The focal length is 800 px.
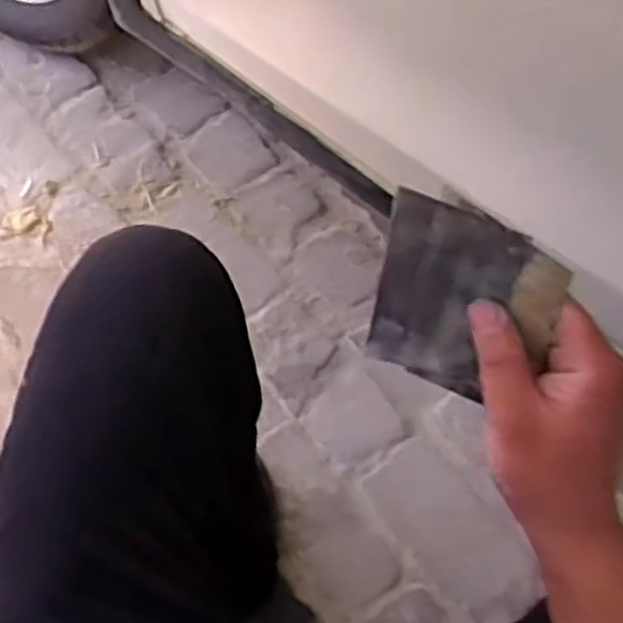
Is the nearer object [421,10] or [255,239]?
[421,10]

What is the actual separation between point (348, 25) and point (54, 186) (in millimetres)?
610

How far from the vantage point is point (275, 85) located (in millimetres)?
898

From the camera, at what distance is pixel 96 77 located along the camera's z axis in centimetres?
130.8

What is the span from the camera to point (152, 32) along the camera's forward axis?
99.9cm

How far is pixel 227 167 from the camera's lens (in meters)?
1.232

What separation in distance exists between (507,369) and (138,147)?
3.069 feet

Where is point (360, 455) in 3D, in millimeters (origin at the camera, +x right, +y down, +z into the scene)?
(62, 186, 1045)

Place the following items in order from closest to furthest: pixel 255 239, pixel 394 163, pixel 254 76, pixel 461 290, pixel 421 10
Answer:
pixel 461 290 → pixel 421 10 → pixel 394 163 → pixel 254 76 → pixel 255 239

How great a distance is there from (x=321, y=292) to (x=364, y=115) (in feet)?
1.090

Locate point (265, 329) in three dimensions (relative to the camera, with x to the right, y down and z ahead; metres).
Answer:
(-0.064, 0.025, 1.115)

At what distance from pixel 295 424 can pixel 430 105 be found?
0.470m

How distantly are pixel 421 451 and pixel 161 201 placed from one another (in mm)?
530

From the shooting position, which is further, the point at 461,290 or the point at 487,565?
the point at 487,565

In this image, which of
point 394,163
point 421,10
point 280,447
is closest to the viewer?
point 421,10

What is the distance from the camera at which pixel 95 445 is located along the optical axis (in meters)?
0.527

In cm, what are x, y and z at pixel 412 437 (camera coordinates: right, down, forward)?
(12.7, 16.0, 103.1)

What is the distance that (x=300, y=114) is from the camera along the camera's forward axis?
2.933 ft

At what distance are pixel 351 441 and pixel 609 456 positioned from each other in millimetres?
619

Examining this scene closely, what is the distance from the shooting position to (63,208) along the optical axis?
1.184 meters

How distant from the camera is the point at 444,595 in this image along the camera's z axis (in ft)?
3.114

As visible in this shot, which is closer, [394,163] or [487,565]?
[394,163]

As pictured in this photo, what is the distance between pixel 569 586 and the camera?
16.95 inches
